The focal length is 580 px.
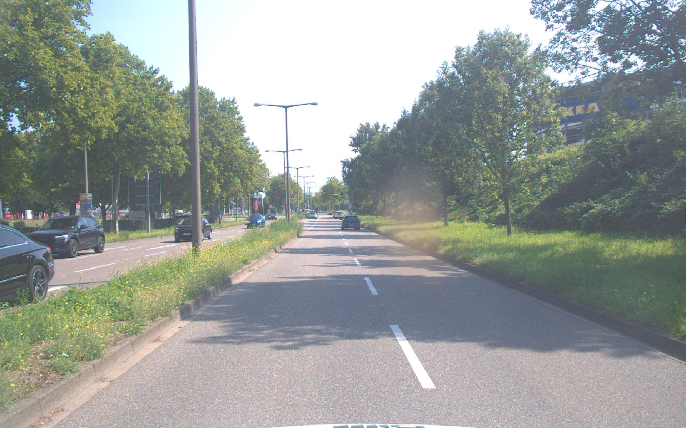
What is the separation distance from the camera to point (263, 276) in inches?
551

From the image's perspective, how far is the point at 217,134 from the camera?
201 feet

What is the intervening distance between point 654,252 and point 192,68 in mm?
12291

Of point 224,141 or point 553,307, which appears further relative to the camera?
point 224,141

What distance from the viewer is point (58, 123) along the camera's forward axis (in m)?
28.3

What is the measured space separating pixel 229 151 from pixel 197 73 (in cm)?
5180

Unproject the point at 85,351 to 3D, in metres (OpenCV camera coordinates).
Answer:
(-2.44, 1.25, 5.35)

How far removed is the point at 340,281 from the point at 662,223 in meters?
11.9

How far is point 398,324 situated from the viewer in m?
8.05

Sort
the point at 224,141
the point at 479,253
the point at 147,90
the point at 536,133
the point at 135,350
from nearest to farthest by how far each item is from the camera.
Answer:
the point at 135,350 < the point at 479,253 < the point at 536,133 < the point at 147,90 < the point at 224,141

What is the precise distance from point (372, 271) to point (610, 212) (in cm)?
1195

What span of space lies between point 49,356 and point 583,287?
805 centimetres

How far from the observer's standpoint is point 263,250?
62.1ft

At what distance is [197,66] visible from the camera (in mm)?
13622

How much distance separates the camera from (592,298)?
909 centimetres

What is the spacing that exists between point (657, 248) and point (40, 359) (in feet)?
49.4

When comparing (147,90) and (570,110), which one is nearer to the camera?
(570,110)

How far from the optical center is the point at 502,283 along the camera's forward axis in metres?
13.0

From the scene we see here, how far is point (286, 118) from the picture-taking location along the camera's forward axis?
48.0m

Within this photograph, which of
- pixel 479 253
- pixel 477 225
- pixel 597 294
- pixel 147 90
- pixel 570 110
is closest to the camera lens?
pixel 597 294

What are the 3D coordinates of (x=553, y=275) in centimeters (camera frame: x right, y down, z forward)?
(397, 121, 1115)

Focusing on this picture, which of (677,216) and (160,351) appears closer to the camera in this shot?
(160,351)

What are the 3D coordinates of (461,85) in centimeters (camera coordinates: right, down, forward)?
(495, -522, 2528)
